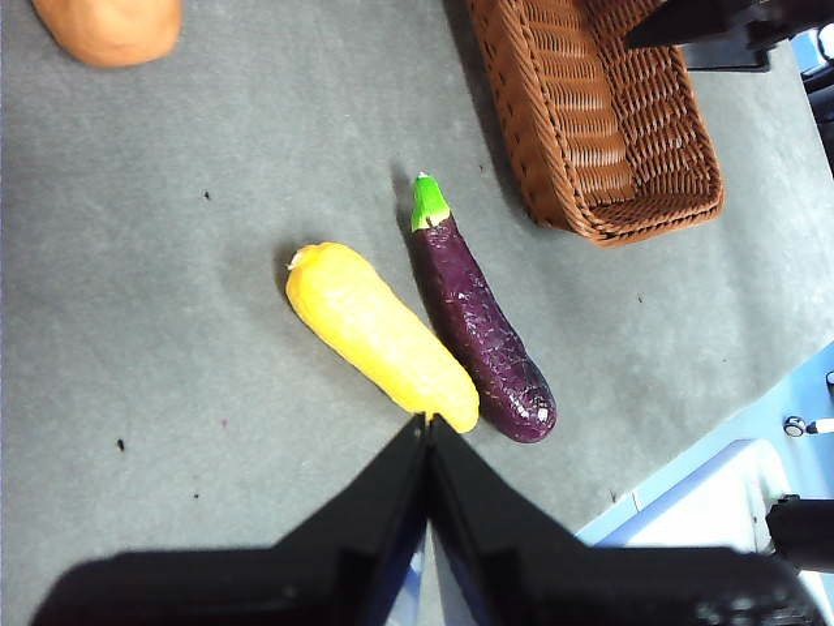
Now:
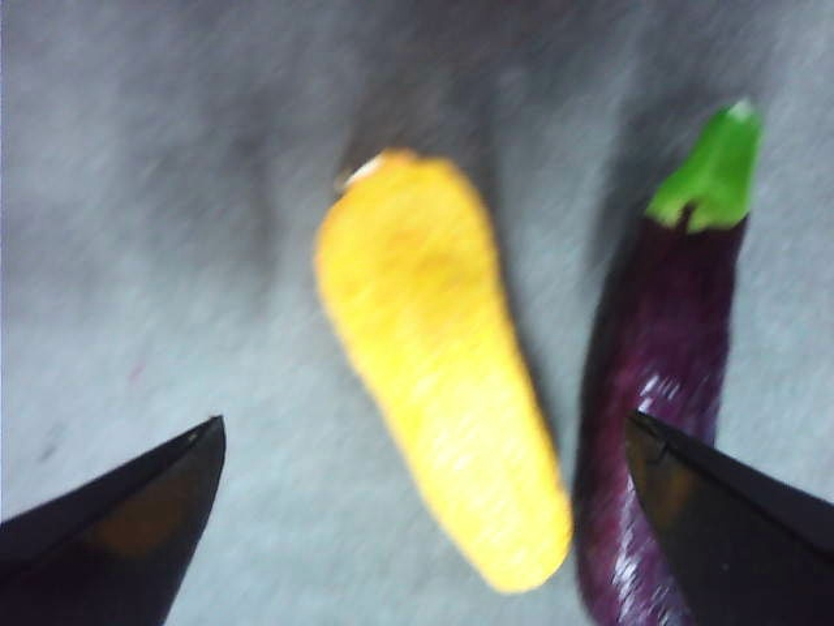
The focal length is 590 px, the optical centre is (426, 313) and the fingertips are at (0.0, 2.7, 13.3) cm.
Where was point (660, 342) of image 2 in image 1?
[452, 276]
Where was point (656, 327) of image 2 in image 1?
[447, 270]
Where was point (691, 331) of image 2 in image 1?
[461, 264]
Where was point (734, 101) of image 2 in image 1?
[416, 178]
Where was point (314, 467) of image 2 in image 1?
[339, 433]
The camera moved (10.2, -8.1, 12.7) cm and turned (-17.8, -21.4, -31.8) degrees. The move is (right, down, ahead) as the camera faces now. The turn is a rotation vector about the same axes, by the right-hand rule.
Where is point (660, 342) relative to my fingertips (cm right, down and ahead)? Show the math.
Same point in image 1: (452, 276)
Lens distortion: small
Corrected for the turn = (452, 276) rotated by (17.8, 21.4, 31.8) degrees = (762, 168)
Disparity in y = 168 − 342 = -174 px
Pixels from centre = 168 − 313 = -145 px
Depth = (focal length × move down − pixels from centre × move ahead) / disparity = (590 × (-8.1) − (-145) × 12.7) / (-174) = (-4779 − (-1841.5)) / (-174) = -2937.5 / (-174) = 16.9 cm
Right of the camera = (x − centre x) × depth / focal length = (660 − 426) × 16.9 / 590 = 6.7 cm
Down from the camera = (y − centre y) × depth / focal length = (342 − 313) × 16.9 / 590 = 0.8 cm
Offset = (right, down, depth) − fingertips = (6.7, 0.8, 16.9) − (0.0, 2.7, 13.3) = (6.7, -1.9, 3.6) cm
If I closed now, would that point be between the fingertips? no
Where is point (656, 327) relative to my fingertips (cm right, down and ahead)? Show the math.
Same point in image 1: (447, 270)
Lens distortion: small
Corrected for the turn = (447, 270) rotated by (17.8, 21.4, 31.8) degrees = (762, 158)
Disparity in y = 158 − 327 = -169 px
Pixels from centre = 158 − 313 = -155 px
Depth = (focal length × move down − pixels from centre × move ahead) / disparity = (590 × (-8.1) − (-155) × 12.7) / (-169) = (-4779 − (-1968.5)) / (-169) = -2810.5 / (-169) = 16.6 cm
Right of the camera = (x − centre x) × depth / focal length = (656 − 426) × 16.6 / 590 = 6.5 cm
Down from the camera = (y − centre y) × depth / focal length = (327 − 313) × 16.6 / 590 = 0.4 cm
Offset = (right, down, depth) − fingertips = (6.5, 0.4, 16.6) − (0.0, 2.7, 13.3) = (6.5, -2.3, 3.3) cm
If I closed now, would that point be between the fingertips? no
